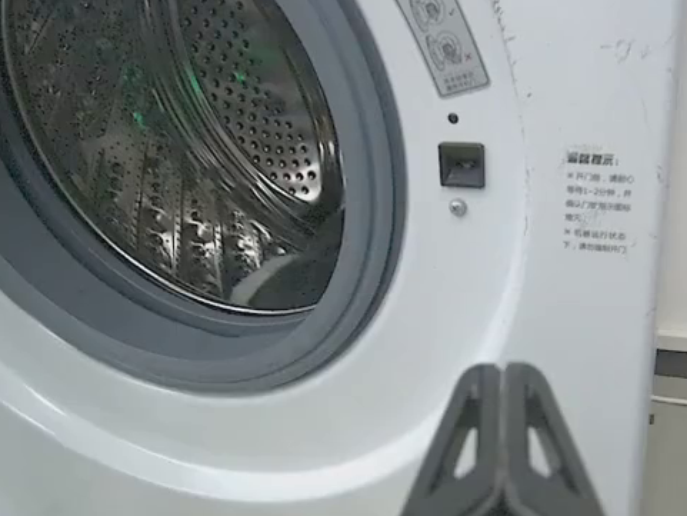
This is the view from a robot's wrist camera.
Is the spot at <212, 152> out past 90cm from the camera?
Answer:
no
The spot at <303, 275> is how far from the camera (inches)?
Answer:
24.7in
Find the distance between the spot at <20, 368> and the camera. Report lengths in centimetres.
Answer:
57.5cm
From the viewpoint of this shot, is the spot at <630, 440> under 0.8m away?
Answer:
yes
